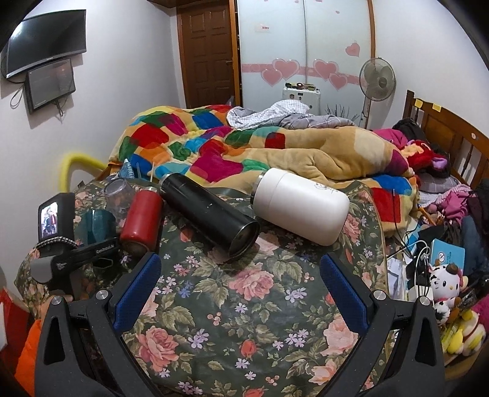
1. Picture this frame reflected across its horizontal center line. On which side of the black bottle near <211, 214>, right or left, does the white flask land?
Right
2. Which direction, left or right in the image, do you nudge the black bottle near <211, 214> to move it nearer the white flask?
Right
